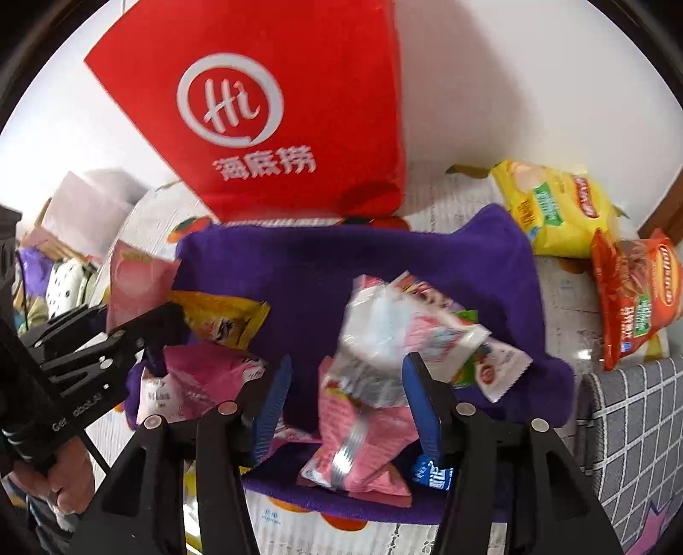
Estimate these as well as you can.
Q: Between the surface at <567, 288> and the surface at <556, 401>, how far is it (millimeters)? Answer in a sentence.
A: distance from the surface at <556, 401> to the surface at <567, 288> is roughly 134mm
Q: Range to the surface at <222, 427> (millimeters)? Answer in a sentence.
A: The surface at <222, 427> has a depth from the camera of 64mm.
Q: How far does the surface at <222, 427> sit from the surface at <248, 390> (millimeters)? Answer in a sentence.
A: The real-world distance between the surface at <248, 390> and the surface at <222, 427> is approximately 22mm.
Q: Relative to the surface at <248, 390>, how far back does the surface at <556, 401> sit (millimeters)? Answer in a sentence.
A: The depth gap between the surface at <248, 390> and the farther surface at <556, 401> is 32mm.
